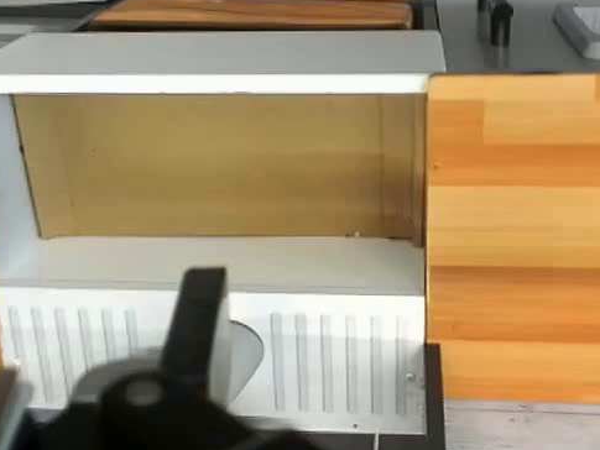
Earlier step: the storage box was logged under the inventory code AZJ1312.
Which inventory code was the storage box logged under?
AZJ1312
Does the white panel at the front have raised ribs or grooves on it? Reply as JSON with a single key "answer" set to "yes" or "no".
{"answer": "yes"}
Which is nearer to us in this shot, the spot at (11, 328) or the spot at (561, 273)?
the spot at (561, 273)
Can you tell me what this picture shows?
A blurry black gripper reaches toward an open, empty white box with a tan back and a ribbed front panel, beside a striped wooden surface.
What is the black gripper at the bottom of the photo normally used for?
Grasping and moving objects
